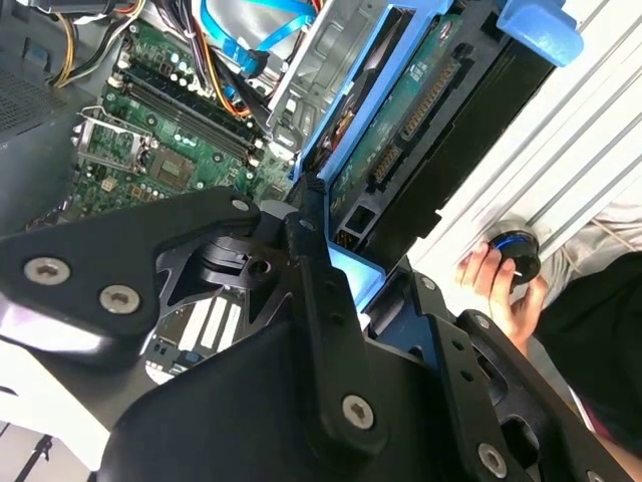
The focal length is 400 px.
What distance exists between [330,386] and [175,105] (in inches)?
15.38

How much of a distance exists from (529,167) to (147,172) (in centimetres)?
42.4

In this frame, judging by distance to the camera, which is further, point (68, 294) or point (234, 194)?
point (234, 194)

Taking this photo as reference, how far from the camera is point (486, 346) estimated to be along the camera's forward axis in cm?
11.1

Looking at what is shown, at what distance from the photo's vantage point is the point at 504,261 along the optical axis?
45.1 cm

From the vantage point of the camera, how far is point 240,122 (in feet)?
1.304

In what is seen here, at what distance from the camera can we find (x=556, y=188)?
456mm

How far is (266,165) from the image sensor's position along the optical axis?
42.9cm

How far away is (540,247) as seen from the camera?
1.631ft

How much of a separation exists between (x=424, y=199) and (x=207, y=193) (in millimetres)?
63

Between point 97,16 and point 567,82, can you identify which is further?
point 567,82

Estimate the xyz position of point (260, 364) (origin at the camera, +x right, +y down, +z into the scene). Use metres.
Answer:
(-0.011, 0.023, 0.072)

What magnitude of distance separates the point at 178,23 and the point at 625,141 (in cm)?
45.9

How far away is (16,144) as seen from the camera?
306 mm

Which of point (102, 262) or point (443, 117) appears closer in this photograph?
point (102, 262)

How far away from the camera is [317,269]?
93mm

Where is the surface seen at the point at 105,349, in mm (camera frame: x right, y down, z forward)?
(-34, 17, 62)

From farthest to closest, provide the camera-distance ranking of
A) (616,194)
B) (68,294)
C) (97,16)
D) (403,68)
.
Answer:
(616,194), (97,16), (403,68), (68,294)

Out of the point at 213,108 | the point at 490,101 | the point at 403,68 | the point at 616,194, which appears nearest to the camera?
the point at 490,101

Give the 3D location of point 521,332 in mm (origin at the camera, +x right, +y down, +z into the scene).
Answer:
(250, 116, 489)

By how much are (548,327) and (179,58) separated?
2.693 feet

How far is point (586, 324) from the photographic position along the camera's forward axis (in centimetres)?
73.7

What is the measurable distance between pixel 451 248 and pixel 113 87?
1.378 feet
